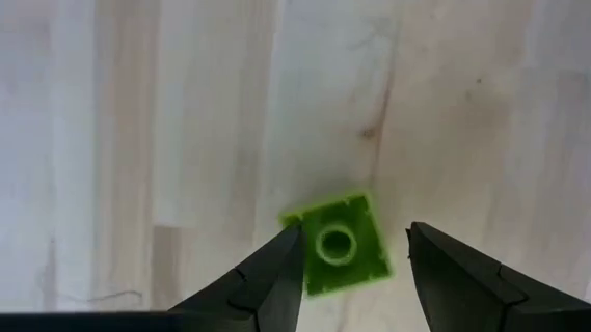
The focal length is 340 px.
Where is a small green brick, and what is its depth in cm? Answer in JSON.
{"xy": [347, 263], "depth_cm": 12.5}
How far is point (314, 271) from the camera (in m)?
0.124
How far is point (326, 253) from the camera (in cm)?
12.4
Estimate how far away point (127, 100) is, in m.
0.137
